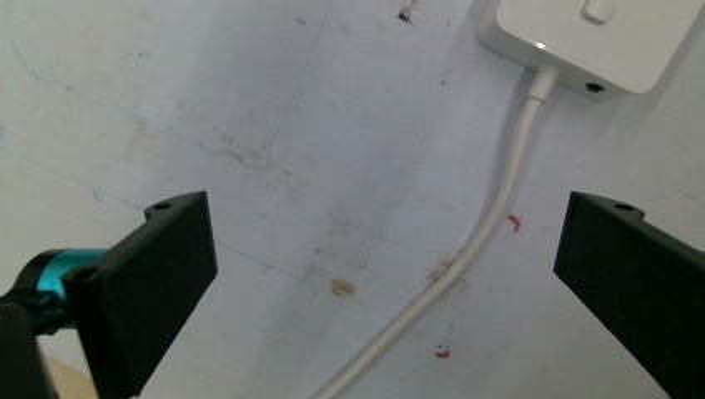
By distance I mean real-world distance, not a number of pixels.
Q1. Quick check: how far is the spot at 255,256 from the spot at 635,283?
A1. around 19.7 cm

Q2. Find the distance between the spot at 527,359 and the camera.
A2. around 23.3 cm

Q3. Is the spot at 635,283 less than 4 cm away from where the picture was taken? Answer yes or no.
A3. no

